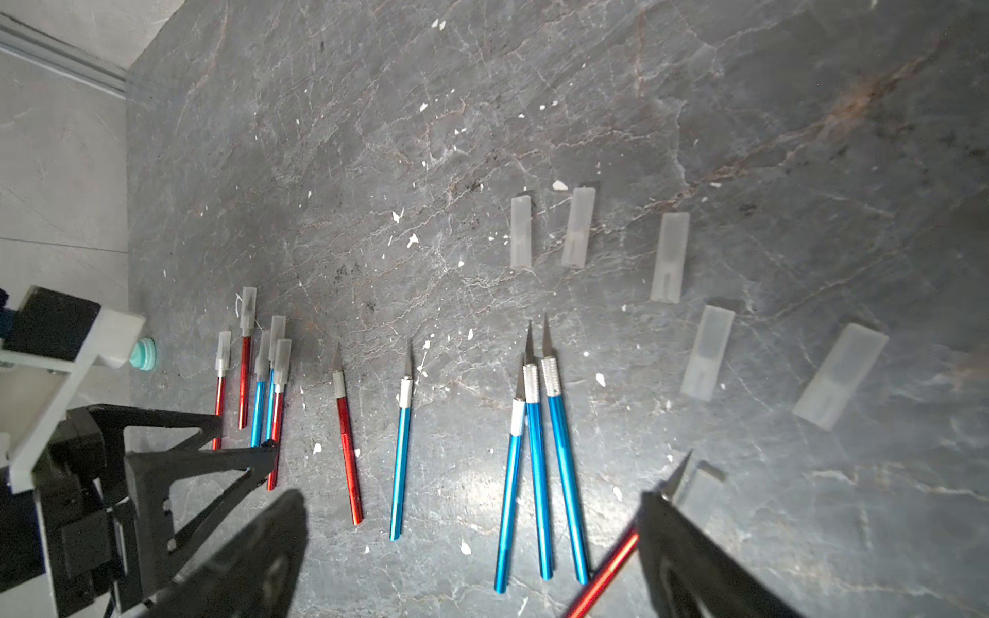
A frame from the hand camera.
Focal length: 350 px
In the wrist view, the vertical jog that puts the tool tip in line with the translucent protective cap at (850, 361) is 7 millimetres up.
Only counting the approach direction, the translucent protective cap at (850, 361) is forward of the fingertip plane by 56 millimetres.
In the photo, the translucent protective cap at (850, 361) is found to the right of the gripper.
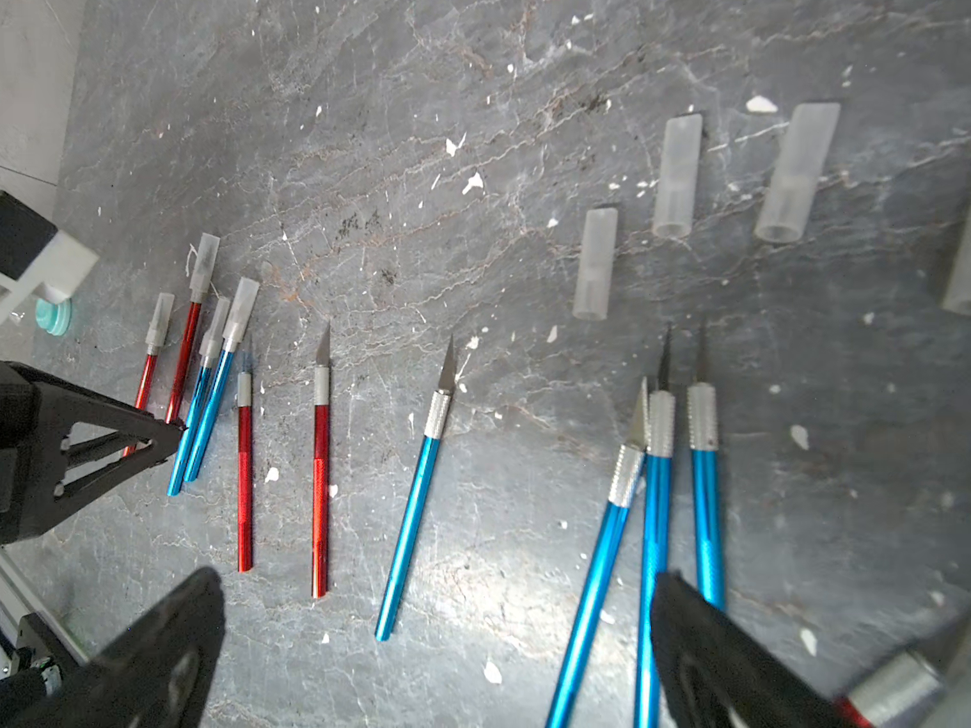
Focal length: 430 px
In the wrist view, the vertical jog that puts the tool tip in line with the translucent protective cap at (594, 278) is 36 millimetres up.
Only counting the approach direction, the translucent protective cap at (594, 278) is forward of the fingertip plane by 95 millimetres.
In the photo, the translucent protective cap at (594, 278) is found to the right of the gripper.
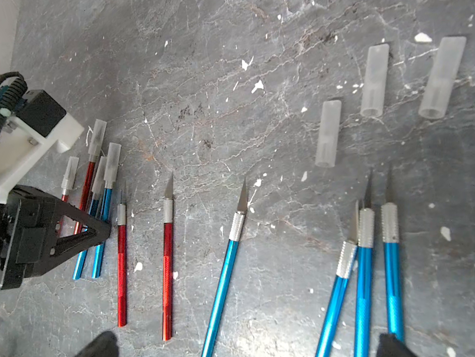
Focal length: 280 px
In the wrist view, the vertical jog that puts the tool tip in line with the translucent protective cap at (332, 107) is 51 millimetres up.
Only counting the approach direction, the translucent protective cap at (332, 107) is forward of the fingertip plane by 122 millimetres.
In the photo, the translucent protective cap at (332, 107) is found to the right of the gripper.
